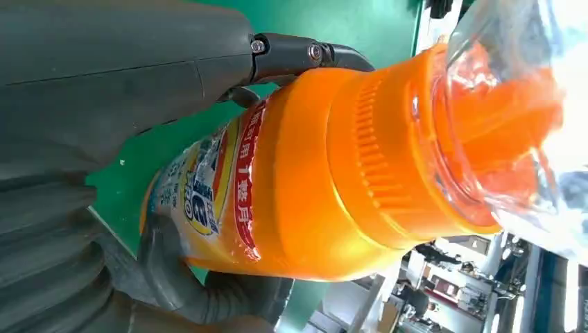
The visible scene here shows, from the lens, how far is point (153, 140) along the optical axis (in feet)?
0.885

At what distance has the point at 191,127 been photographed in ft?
0.982

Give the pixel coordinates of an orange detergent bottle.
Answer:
(312, 180)

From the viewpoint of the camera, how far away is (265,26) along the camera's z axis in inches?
13.47

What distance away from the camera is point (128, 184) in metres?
0.260
